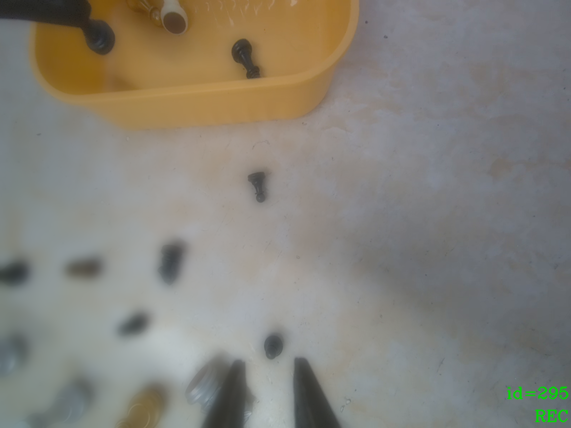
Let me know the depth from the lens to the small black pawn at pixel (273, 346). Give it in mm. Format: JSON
{"result_mm": 190}
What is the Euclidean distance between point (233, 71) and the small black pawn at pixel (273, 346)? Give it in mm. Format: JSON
{"result_mm": 236}
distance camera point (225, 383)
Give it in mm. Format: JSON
{"result_mm": 75}
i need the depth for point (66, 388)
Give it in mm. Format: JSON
{"result_mm": 190}
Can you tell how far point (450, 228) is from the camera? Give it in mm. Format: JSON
{"result_mm": 207}
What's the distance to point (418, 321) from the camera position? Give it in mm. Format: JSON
{"result_mm": 198}
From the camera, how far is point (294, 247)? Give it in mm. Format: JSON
{"result_mm": 210}
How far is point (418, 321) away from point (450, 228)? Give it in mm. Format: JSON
{"result_mm": 76}
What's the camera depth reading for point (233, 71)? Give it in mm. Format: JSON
{"result_mm": 234}
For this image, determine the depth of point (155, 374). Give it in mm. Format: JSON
{"result_mm": 198}
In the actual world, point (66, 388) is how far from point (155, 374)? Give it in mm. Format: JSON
{"result_mm": 77}
